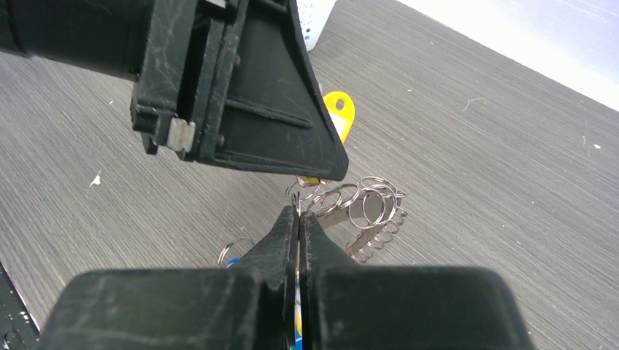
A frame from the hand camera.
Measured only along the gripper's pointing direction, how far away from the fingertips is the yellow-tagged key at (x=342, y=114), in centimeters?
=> 4.7 cm
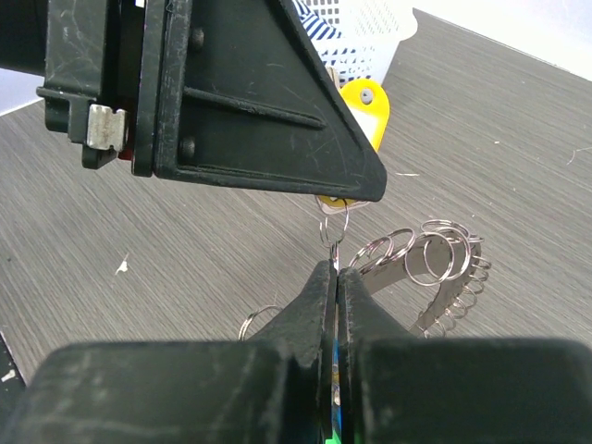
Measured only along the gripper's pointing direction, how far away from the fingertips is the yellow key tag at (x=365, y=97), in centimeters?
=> 5.0 cm
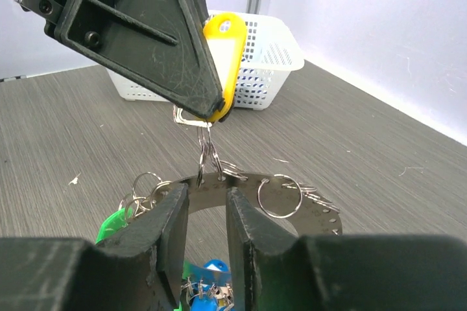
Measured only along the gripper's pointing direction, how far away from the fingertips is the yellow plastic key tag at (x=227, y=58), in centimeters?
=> 2.9 cm
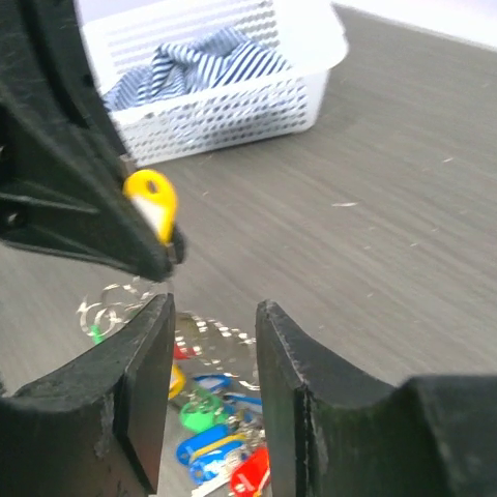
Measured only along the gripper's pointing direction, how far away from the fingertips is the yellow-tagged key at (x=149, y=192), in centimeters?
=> 4.4 cm
